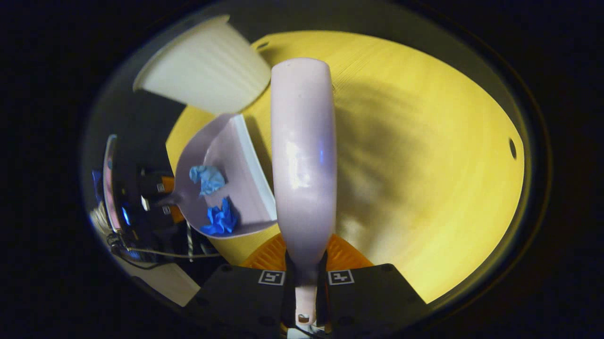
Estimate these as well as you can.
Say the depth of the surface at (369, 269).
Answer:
It's about 6 cm away.
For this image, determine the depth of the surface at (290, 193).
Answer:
The surface at (290, 193) sits about 9 cm away.
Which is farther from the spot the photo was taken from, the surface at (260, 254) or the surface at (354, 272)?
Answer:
That would be the surface at (260, 254).
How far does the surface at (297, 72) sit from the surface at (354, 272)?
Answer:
It's about 14 cm.
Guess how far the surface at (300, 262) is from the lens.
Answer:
Depth: 9 cm.
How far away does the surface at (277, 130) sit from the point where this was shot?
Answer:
9 cm from the camera.
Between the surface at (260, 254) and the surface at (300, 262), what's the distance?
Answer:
My estimate is 3 cm.
